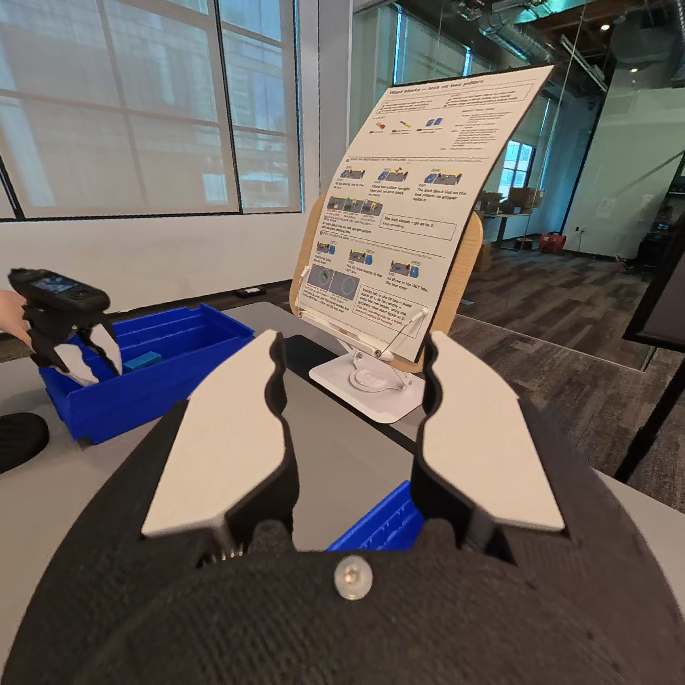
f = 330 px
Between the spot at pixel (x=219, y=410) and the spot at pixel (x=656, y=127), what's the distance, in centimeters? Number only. 737
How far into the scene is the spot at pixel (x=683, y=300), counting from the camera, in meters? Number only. 0.58
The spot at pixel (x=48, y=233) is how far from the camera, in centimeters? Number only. 235
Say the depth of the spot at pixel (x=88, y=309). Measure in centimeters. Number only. 43
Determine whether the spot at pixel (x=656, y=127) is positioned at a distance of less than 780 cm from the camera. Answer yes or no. Yes
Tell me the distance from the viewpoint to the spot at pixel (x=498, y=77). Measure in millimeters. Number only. 458
